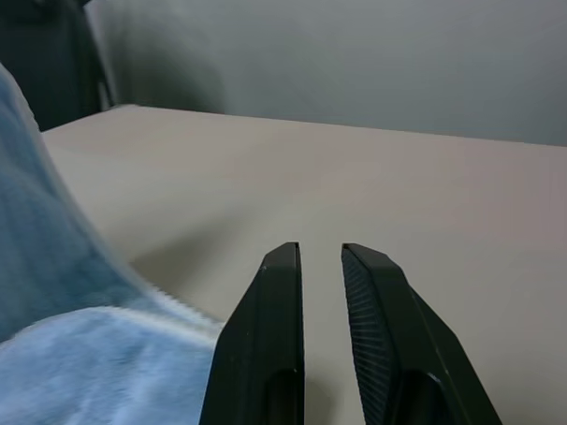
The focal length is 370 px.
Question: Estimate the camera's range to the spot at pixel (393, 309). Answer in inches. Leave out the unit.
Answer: 2.6

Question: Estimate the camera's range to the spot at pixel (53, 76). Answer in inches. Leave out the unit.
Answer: 31.6

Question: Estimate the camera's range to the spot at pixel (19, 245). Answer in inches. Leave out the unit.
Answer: 7.2

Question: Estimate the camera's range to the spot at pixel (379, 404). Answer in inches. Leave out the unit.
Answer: 2.6

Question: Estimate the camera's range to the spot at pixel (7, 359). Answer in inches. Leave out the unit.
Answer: 6.4

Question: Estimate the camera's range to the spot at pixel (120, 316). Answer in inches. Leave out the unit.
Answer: 7.1

